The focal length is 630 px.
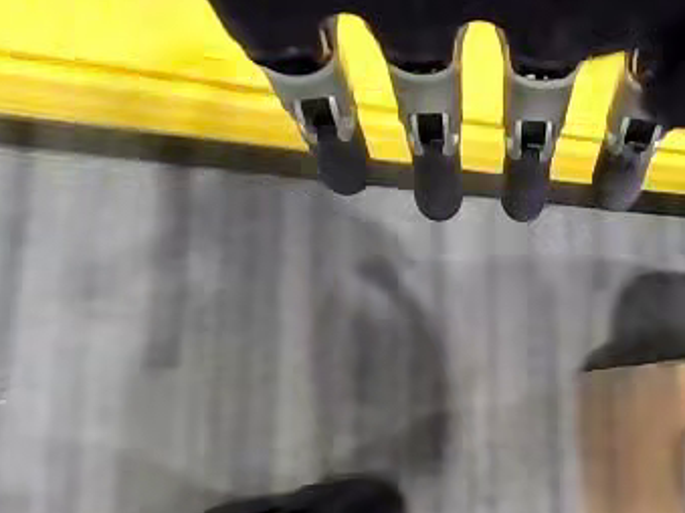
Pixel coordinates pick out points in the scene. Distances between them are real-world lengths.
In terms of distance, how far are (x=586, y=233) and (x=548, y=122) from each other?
1.808 feet

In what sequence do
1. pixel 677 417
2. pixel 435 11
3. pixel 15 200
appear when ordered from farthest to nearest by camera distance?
1. pixel 15 200
2. pixel 677 417
3. pixel 435 11

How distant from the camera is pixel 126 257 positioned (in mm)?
602

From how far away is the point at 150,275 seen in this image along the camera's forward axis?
600 mm

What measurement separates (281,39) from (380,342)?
514mm

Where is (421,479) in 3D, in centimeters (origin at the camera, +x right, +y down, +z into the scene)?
(7.1, 20.8, 56.8)

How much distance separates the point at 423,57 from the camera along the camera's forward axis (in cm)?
10.3

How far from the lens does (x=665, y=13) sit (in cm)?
6.4

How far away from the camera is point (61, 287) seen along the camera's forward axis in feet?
1.95

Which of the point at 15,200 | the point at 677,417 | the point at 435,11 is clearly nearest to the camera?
the point at 435,11

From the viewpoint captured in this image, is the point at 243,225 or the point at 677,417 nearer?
the point at 677,417

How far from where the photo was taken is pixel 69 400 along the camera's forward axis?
0.57 m

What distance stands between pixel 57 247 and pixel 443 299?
334mm

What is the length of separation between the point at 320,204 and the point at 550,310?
0.816 feet

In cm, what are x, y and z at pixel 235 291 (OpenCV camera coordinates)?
(-9.3, 3.4, 60.0)

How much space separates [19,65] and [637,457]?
530 mm

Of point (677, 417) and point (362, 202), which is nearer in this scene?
point (677, 417)

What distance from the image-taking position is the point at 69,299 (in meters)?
0.59

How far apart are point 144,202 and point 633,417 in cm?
47.9

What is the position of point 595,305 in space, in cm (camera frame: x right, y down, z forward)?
(25.8, 5.0, 61.4)

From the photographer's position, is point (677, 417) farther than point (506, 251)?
No

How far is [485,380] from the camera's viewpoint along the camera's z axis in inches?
23.28

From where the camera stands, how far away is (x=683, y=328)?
61.5 centimetres
